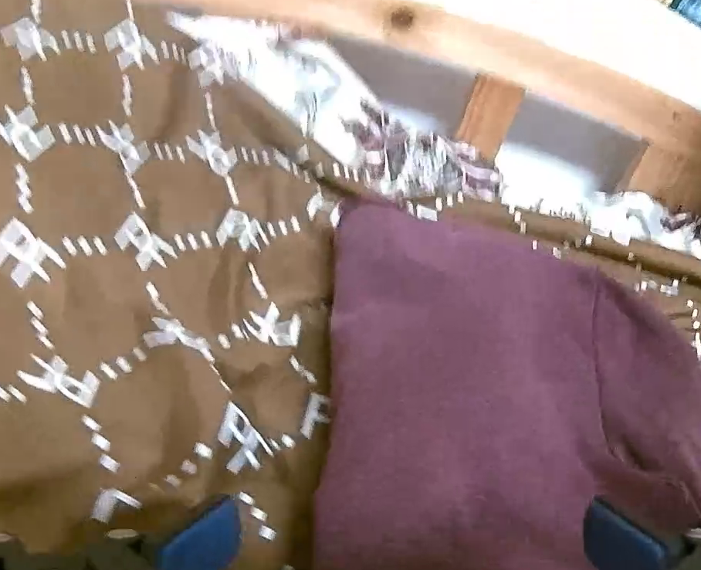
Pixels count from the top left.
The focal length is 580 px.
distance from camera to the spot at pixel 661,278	15.6in
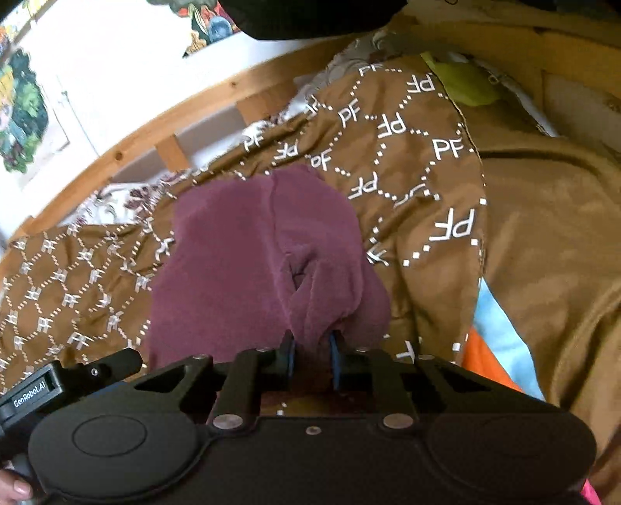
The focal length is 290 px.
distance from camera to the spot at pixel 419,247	7.7in
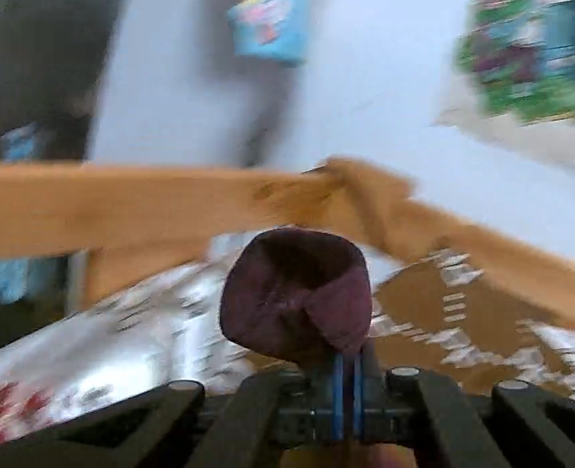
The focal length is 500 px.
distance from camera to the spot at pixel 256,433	3.1in
